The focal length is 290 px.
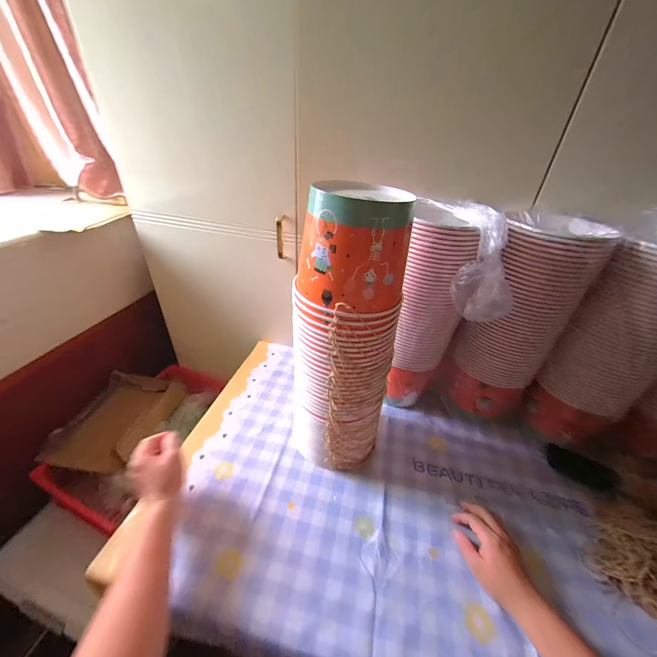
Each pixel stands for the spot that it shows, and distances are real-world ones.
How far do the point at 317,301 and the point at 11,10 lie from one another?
3.804ft

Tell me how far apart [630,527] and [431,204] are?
0.653 meters

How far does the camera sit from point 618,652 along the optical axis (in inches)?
15.61

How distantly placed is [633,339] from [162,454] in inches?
31.73

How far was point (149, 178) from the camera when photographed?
0.731 metres

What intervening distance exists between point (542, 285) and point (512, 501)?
408mm

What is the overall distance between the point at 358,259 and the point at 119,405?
0.983 meters

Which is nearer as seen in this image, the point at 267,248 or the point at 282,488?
the point at 282,488

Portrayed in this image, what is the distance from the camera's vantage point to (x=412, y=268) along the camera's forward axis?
0.492m

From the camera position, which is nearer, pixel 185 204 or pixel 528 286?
pixel 528 286

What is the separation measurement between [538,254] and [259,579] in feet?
2.175

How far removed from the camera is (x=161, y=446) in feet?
1.515

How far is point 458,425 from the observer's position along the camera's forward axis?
680 millimetres

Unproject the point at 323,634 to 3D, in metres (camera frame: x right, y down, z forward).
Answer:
(-0.007, 0.395, 0.374)

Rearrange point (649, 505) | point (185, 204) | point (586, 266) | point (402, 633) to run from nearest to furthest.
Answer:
point (402, 633), point (586, 266), point (649, 505), point (185, 204)

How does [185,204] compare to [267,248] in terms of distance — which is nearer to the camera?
[185,204]

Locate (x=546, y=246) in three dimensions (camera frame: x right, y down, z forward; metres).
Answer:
(0.354, -0.132, 0.469)

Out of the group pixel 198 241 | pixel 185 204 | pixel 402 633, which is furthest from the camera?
pixel 198 241

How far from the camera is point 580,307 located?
0.531 meters

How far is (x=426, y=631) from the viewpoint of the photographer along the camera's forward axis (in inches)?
14.87

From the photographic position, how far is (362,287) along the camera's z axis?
0.352 m

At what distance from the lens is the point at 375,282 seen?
0.354m

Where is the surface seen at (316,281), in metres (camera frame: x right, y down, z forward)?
(-0.015, -0.060, 0.366)
